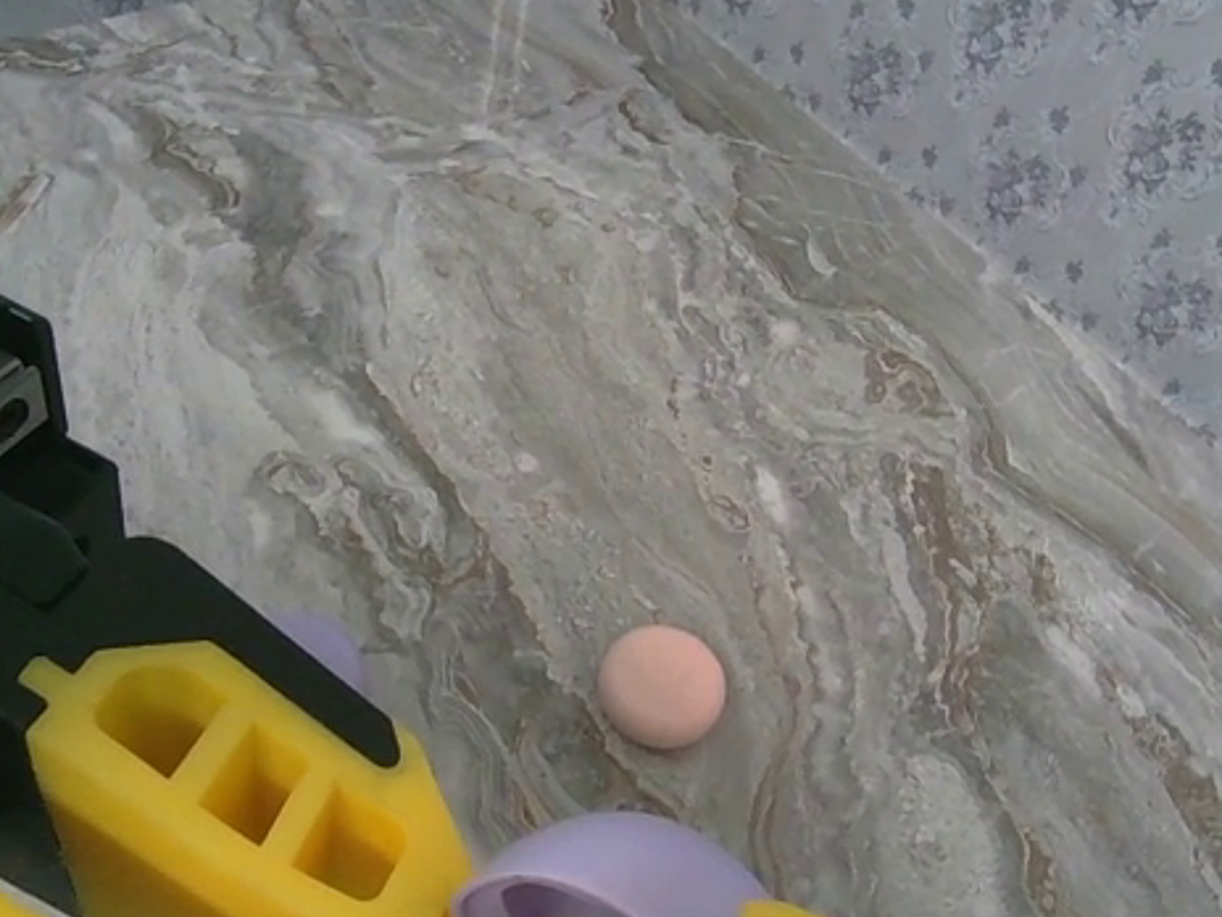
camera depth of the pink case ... 39.0 centimetres
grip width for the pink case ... 4.9 centimetres
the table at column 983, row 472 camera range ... 52.2 centimetres
